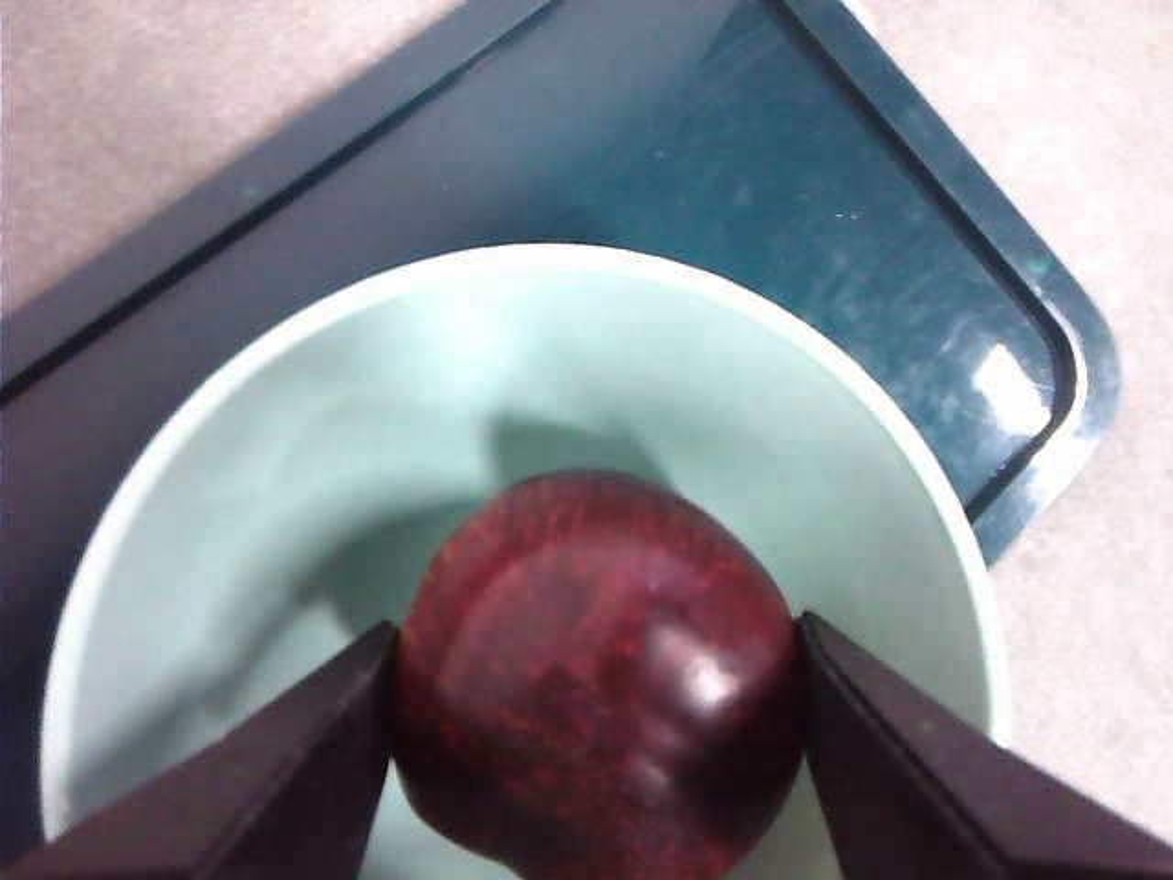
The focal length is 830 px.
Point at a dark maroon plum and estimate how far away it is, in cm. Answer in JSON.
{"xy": [596, 677], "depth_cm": 9.5}
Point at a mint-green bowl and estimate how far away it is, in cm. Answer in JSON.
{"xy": [550, 349], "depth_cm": 13.9}
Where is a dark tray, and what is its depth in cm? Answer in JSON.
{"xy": [735, 149], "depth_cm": 18.7}
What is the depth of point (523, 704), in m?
0.10
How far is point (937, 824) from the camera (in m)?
0.08
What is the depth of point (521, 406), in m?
0.15
